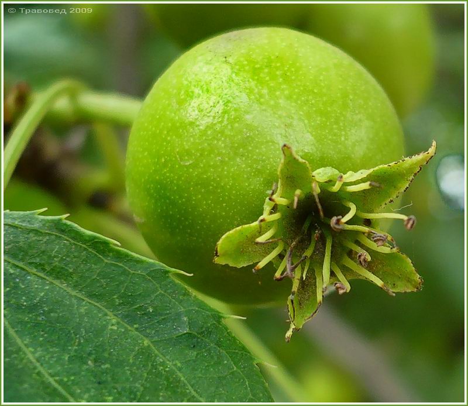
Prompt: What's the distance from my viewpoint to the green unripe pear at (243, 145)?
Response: approximately 5.8 cm

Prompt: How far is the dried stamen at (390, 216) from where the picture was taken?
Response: approximately 5.6 cm

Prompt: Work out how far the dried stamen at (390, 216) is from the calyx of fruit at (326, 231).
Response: approximately 0.4 cm

